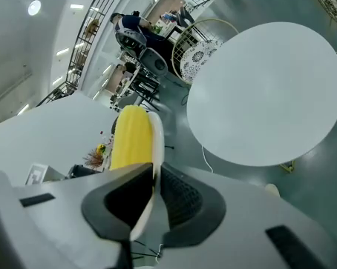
In this photo, of the point at <83, 121> and the corn at <130, 138>, the more distant one is the point at <83, 121>.
Of the point at <106, 49> and the point at <183, 100>, the one farther from the camera is the point at <106, 49>.
Of the two, the point at <55, 83> and the point at <66, 119>, the one nearest the camera is the point at <66, 119>.
Of the point at <70, 64> and the point at <87, 136>, the shallower in depth is the point at <87, 136>.
A string stretched from the corn at <130, 138> to the point at <70, 64> would measure 6.49 meters.
The real-world distance between the point at <106, 49> and the point at <183, 100> is approximately 4.37 meters.
